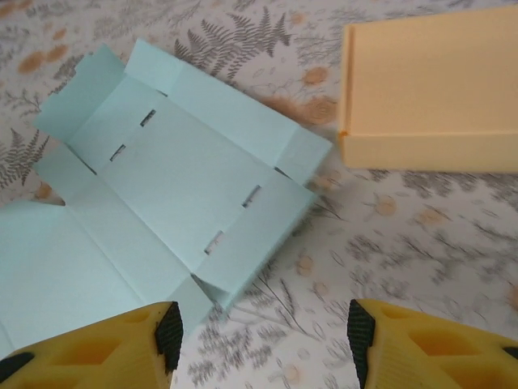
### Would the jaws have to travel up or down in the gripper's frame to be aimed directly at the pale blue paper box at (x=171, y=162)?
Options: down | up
down

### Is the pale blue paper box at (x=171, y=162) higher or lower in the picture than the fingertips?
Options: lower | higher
higher

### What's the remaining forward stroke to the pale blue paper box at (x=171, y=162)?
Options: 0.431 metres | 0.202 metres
0.202 metres

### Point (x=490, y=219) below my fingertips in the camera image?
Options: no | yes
no

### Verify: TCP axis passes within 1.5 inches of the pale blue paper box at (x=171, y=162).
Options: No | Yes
No

